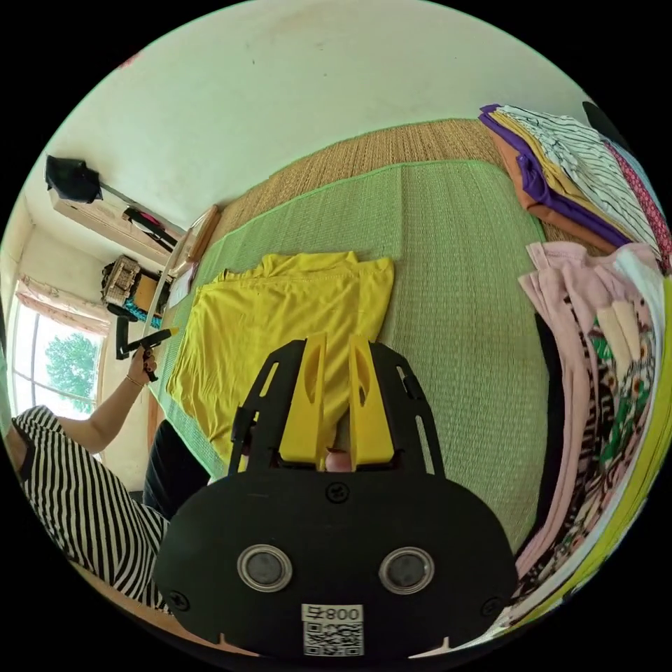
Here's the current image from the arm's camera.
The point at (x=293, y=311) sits 31.1 cm from the camera.
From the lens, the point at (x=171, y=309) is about 78.2 cm away.
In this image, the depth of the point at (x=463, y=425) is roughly 17.1 cm.
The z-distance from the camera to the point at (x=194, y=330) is 51.7 cm.
